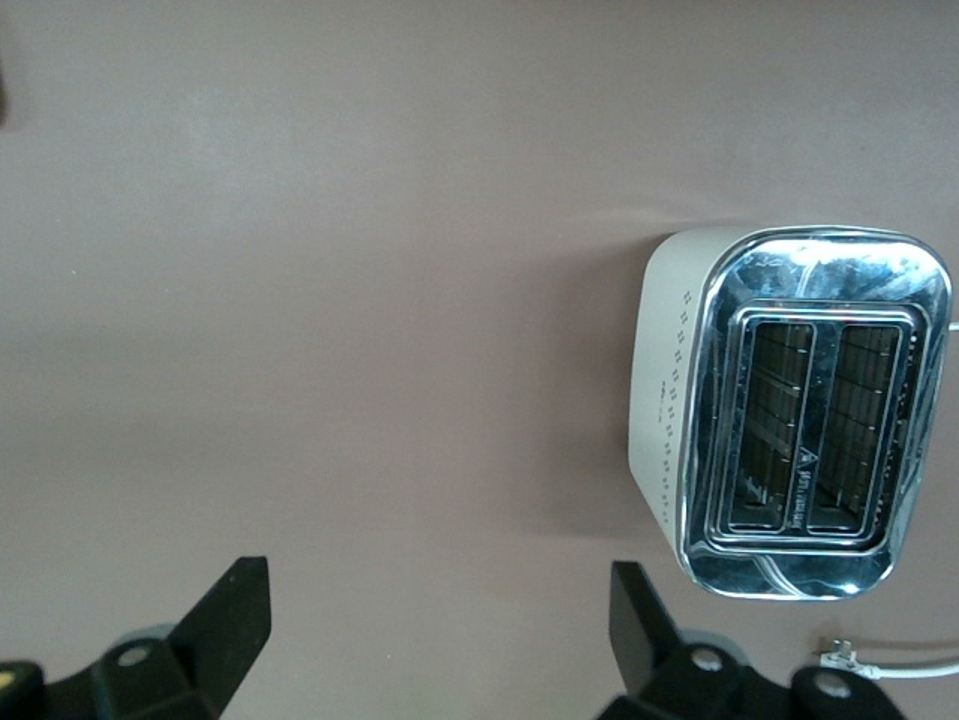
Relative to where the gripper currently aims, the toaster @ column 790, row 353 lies 0.206 m to the right and 0.042 m up.
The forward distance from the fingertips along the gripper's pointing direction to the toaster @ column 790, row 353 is 0.204 m.
